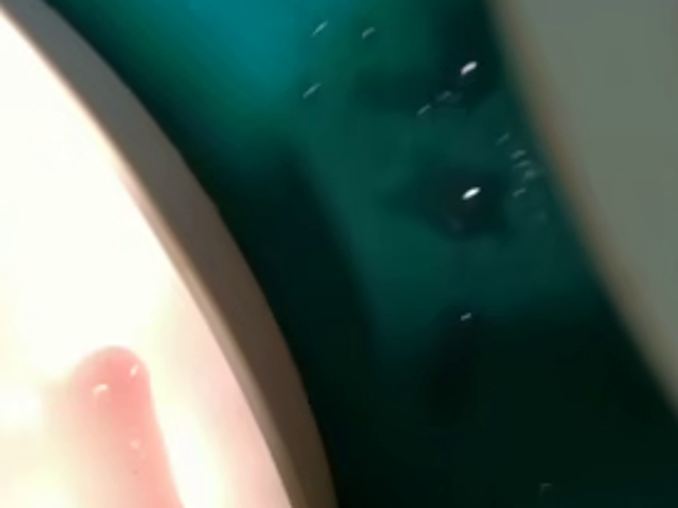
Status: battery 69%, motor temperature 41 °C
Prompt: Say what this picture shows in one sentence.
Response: It is a blurry close-up of a dark teal, shiny area with small bright glints, between a glowing white curved shape on the left and a grey curved shape on the right.

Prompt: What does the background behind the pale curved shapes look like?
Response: It is a dark teal, glossy-looking area that turns almost black towards the bottom.

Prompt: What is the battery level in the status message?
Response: The battery level is 69%.

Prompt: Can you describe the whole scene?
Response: A dark green-blue area with dark spots and small bright reflections runs down the middle. On the left is a very bright, pale shape with a curved brownish-grey rim and a pink patch near the bottom. A plain grey shape with a curved edge fills the right side.

Prompt: What depth would a depth sensor at the camera report for the point at 472,321 (inches)? Just the number.
Response: 3.3

